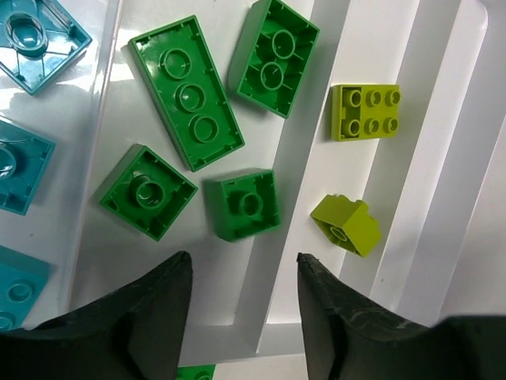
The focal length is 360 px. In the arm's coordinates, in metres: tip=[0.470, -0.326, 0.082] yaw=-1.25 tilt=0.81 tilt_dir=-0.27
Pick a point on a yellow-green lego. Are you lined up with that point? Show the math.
Yellow-green lego: at (342, 219)
Going straight down, the gripper lands at: (195, 229)
Offset right in the picture ≈ 0.083 m
Offset up in the picture ≈ 0.002 m
Picture right, in the arm's axes = (cos(yaw), sin(yaw)) = (cos(-1.25), sin(-1.25)) = (0.315, -0.949)
Picture up, in the arm's axes = (-sin(yaw), cos(yaw)) = (0.949, 0.315)
Move = offset right × picture right + offset up × picture up = 0.083 × (0.315, -0.949) + 0.002 × (0.949, 0.315) = (0.028, -0.078) m
Target = tip + move = (0.470, -0.326) + (0.028, -0.078) = (0.498, -0.404) m
Length of the move = √(0.028² + (-0.078)²) = 0.083 m
Lined up (within 0.02 m)? 0.083 ≥ 0.02, so no
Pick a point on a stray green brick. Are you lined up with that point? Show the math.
Stray green brick: at (278, 39)
Going straight down, the gripper lands at: (195, 229)
Offset right in the picture ≈ 0.039 m
Offset up in the picture ≈ 0.098 m
Picture right, in the arm's axes = (cos(yaw), sin(yaw)) = (cos(-1.25), sin(-1.25)) = (0.315, -0.949)
Picture up, in the arm's axes = (-sin(yaw), cos(yaw)) = (0.949, 0.315)
Move = offset right × picture right + offset up × picture up = 0.039 × (0.315, -0.949) + 0.098 × (0.949, 0.315) = (0.105, -0.006) m
Target = tip + move = (0.470, -0.326) + (0.105, -0.006) = (0.575, -0.332) m
Length of the move = √(0.105² + (-0.006)²) = 0.105 m
Lined up (within 0.02 m)? 0.105 ≥ 0.02, so no
